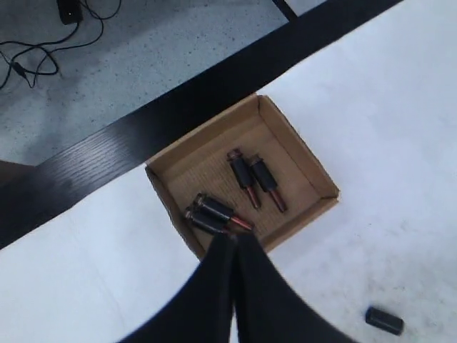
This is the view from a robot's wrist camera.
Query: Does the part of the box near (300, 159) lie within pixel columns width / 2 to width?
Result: Yes.
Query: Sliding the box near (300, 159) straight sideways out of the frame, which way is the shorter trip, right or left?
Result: Right.
